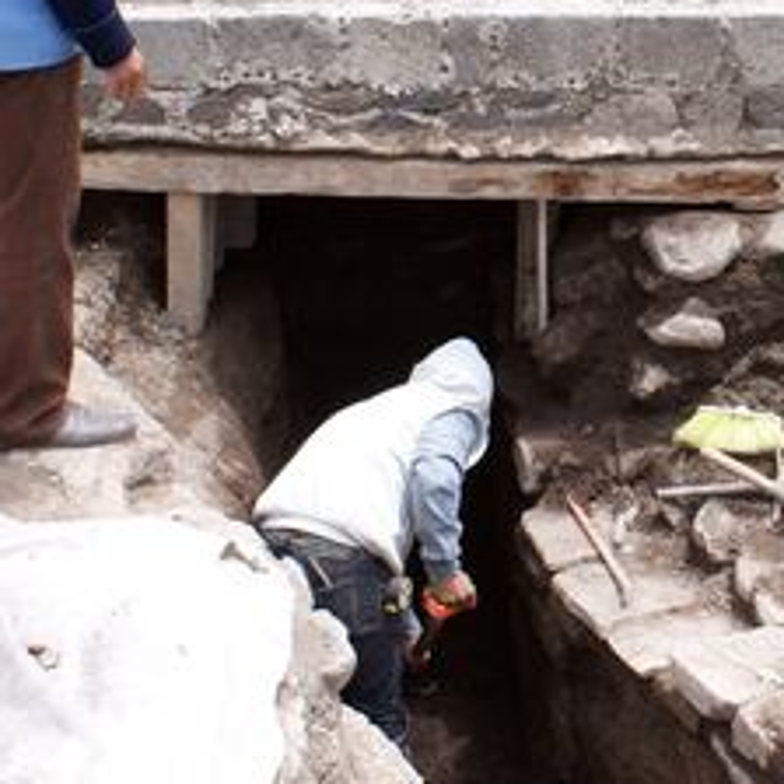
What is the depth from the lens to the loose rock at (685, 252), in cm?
559.8
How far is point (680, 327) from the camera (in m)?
5.582
